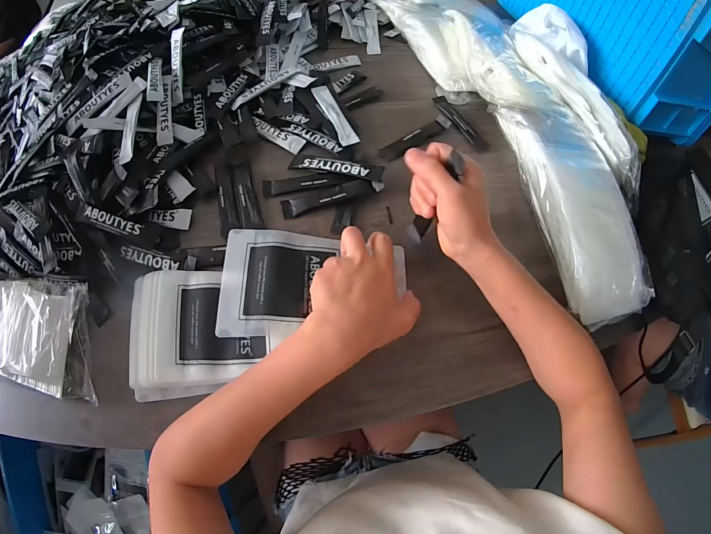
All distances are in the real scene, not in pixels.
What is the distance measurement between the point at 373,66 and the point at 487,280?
17.24 inches

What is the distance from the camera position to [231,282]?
0.360m

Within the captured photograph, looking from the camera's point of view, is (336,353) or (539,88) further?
(539,88)

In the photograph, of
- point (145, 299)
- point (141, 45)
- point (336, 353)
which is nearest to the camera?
point (336, 353)

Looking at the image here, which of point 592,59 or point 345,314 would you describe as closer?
point 345,314

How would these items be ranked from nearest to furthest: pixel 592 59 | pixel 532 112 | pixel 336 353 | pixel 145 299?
pixel 336 353, pixel 145 299, pixel 532 112, pixel 592 59

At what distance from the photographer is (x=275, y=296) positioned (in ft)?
1.156

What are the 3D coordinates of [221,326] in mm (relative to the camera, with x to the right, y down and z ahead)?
(-136, 60, 341)

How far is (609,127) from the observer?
0.371 m

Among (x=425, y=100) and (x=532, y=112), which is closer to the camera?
(x=532, y=112)

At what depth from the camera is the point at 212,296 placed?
0.355 metres

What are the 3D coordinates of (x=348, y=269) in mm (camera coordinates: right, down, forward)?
(-6, 2, 316)

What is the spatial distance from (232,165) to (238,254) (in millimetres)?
138

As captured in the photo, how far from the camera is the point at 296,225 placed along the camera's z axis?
40.0 cm

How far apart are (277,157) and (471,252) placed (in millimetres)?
284

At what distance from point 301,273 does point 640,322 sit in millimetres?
443

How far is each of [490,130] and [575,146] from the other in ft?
0.491

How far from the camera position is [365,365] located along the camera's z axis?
0.340 meters

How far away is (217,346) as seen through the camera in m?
0.335

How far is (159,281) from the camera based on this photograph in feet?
1.152

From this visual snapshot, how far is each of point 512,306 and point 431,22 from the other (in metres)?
0.546

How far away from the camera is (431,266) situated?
0.391 m

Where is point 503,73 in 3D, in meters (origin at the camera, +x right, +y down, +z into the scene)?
(0.201, -0.269, 0.411)
